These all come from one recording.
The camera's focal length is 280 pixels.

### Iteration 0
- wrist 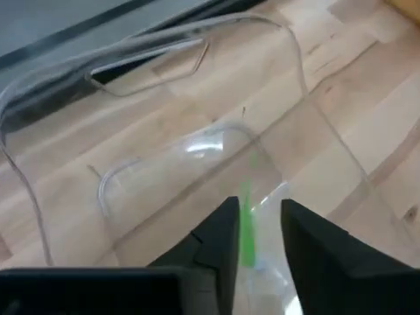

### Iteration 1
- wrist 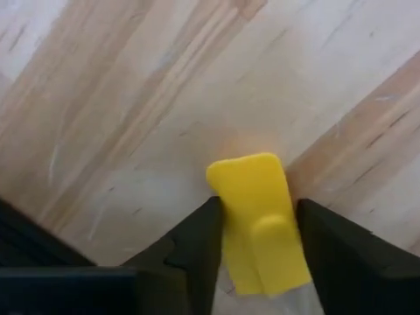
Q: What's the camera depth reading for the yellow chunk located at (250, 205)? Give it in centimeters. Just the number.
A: 9.6
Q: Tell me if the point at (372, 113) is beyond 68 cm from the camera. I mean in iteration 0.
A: Nope.
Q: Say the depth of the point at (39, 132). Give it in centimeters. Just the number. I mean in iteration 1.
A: 10.9
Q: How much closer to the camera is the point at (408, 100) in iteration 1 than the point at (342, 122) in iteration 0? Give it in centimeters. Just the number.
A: 18.9
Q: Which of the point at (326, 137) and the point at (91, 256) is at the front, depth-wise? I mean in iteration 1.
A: point at (326, 137)
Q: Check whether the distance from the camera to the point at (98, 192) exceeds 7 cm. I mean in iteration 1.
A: Yep.
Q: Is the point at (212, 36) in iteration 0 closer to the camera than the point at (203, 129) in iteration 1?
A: Nope.
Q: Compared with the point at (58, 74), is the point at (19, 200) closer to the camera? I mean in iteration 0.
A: Yep.
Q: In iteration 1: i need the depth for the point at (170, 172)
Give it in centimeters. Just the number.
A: 10.7
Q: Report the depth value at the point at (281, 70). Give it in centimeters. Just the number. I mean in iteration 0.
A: 30.3
